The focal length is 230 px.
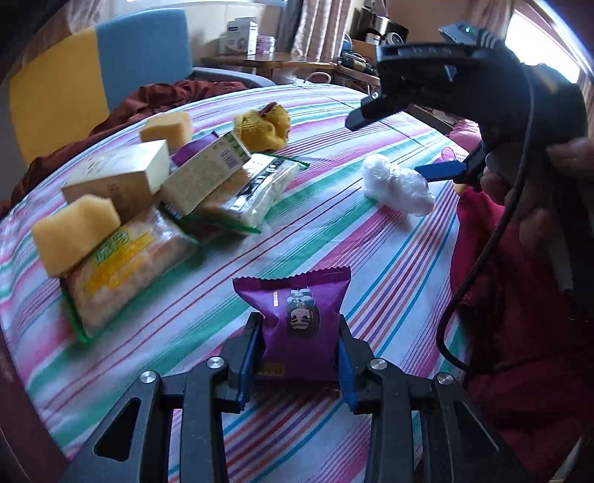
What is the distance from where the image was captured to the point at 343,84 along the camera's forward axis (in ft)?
4.32

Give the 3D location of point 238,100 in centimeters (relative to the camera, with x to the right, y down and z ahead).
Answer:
(-10.9, -30.3, 34.8)

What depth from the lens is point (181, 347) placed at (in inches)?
4.49

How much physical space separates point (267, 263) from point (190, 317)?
2.48 inches

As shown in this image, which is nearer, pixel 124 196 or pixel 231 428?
pixel 231 428

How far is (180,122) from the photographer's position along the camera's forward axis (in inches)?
8.30

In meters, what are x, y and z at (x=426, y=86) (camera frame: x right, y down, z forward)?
(0.074, -0.098, 0.084)

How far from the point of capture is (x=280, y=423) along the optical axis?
9.8cm

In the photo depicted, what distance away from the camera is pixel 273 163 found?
191 millimetres

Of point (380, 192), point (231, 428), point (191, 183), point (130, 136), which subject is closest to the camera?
point (231, 428)

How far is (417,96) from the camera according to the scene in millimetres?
94

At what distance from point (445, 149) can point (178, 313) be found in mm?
478

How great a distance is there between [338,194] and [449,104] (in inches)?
5.37

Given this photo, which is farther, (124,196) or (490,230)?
(490,230)

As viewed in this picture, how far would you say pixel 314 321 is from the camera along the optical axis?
0.310 feet

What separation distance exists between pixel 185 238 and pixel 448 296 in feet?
0.68

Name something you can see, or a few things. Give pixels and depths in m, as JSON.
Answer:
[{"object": "purple snack packet", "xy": [297, 319], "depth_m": 0.095}, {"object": "yellow knit hat", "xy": [266, 124], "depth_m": 0.218}, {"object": "bag", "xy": [393, 183], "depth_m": 0.186}, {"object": "striped tablecloth", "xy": [334, 237], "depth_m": 0.177}, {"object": "cream box", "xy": [118, 178], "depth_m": 0.125}, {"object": "green-printed box", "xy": [204, 174], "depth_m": 0.148}]

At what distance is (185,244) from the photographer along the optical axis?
0.455 ft
